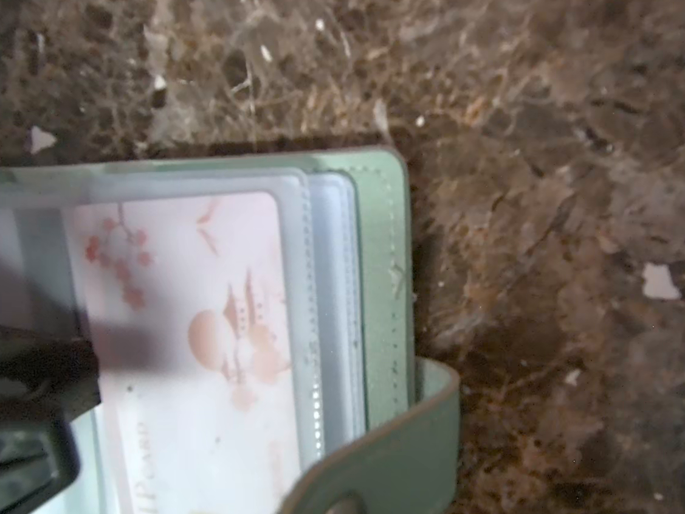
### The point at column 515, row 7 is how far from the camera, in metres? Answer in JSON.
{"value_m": 0.077}

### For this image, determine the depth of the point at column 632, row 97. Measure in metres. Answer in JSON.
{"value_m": 0.070}

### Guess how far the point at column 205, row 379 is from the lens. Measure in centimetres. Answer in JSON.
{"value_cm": 9.9}

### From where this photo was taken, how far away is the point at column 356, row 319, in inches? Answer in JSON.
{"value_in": 3.4}

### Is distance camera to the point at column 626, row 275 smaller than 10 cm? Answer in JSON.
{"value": true}

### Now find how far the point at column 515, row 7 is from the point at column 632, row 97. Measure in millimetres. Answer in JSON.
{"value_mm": 27}

